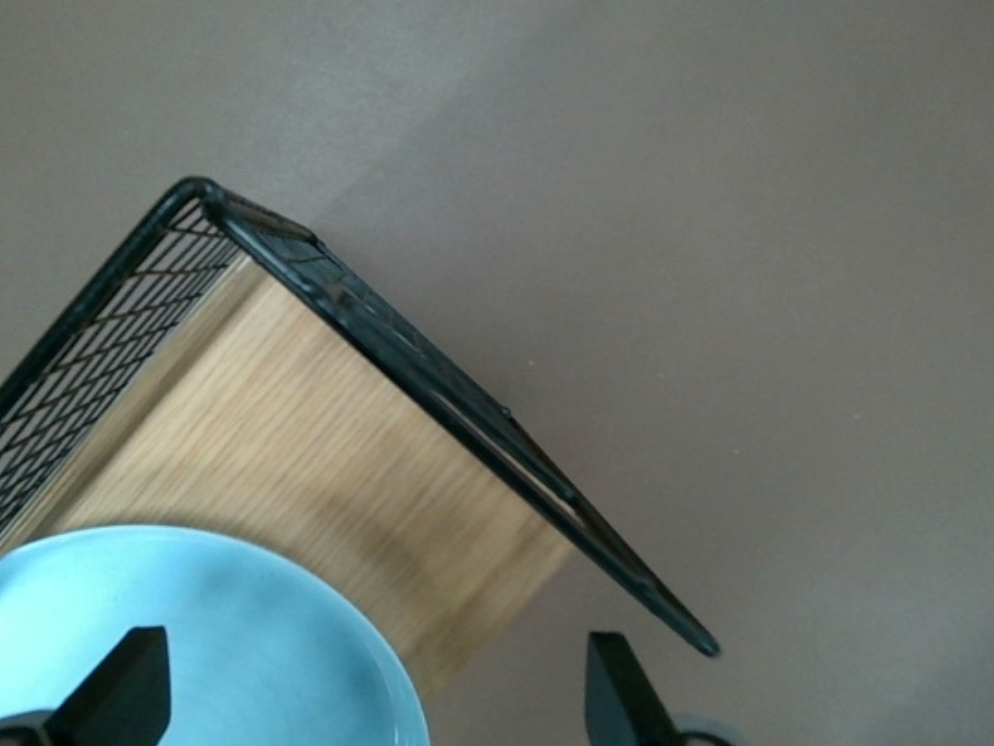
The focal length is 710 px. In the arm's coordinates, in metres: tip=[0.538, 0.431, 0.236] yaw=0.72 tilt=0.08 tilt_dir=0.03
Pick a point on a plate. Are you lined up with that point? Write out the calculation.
Plate: at (254, 682)
Where the gripper would land: (384, 524)
Gap right in the image ≈ -0.045 m
Gap up in the image ≈ -0.050 m
Image right, in the arm's axes = (cos(yaw), sin(yaw)) = (cos(0.72), sin(0.72)) = (0.752, 0.659)
Image up, in the arm's axes = (-sin(yaw), cos(yaw)) = (-0.659, 0.752)
Move = gap right × image right + gap up × image up = -0.045 × (0.752, 0.659) + (-0.050) × (-0.659, 0.752) = (-0.001, -0.067) m
Goal = tip + move = (0.538, 0.431) + (-0.001, -0.067) = (0.537, 0.364) m
Distance to move = √((-0.001)² + (-0.067)²) = 0.067 m
Lined up (within 0.02 m)? 0.067 ≥ 0.02, so no
